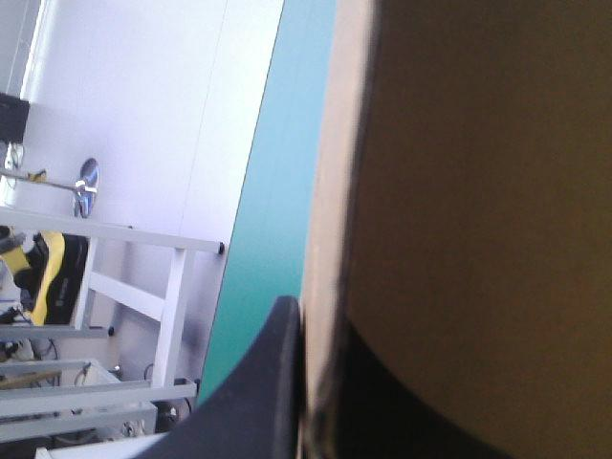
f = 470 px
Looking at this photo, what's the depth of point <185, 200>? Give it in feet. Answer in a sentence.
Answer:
Along the camera's viewing axis, point <185, 200> is 7.7 feet out.
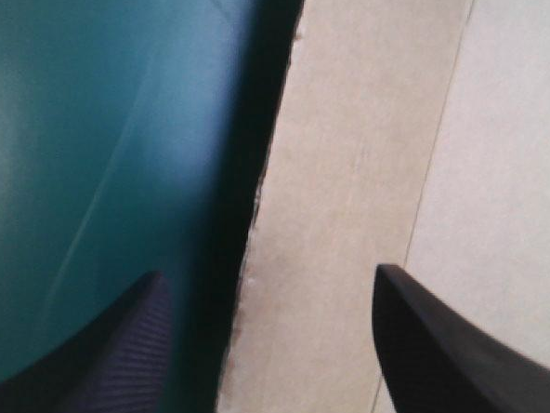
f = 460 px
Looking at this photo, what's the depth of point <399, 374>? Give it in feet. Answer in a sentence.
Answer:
Along the camera's viewing axis, point <399, 374> is 0.3 feet out.
